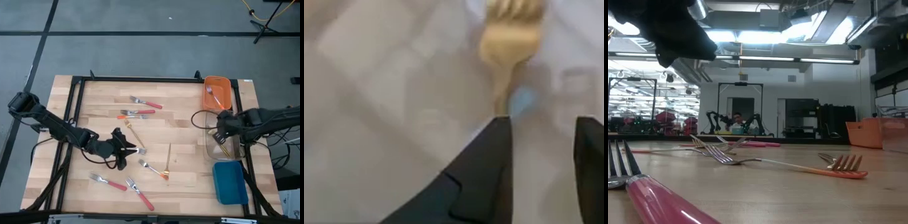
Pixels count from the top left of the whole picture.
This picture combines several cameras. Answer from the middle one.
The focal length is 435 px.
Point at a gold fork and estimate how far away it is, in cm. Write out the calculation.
Location: (515, 14)
Edge pixels: (485, 15), (542, 24)
Size in the image = √((542 − 485)² + (24 − 15)²) = 58 px
Real size ≈ 2.7 cm
Depth = focal length × real size / size in the image = 435 × 2.7 / 58 = 20.2 cm
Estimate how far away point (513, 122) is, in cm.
21.5
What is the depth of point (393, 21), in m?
0.212
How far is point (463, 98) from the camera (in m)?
0.214
